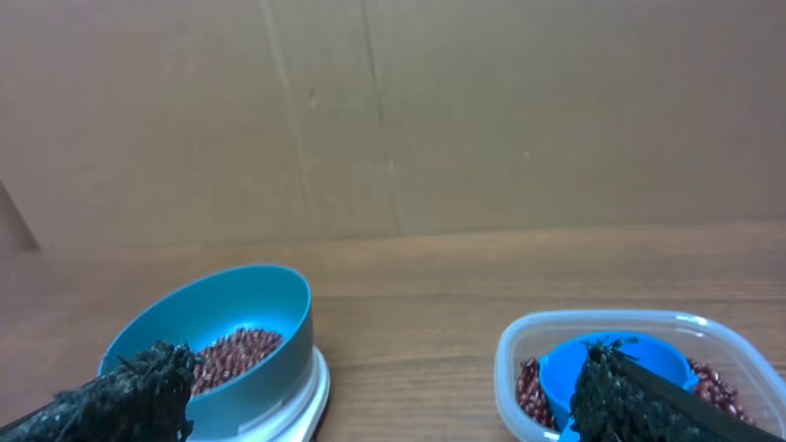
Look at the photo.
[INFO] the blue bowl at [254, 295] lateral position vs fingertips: left: 13.8 centimetres
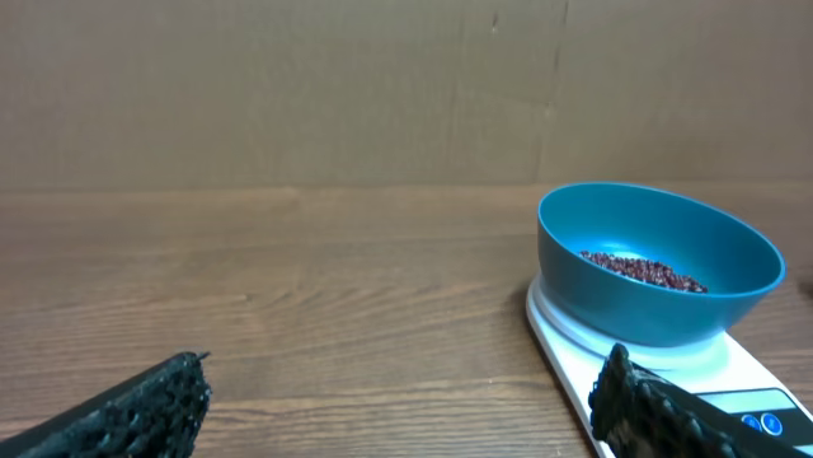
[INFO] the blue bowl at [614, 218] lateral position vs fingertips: right: 19.6 centimetres
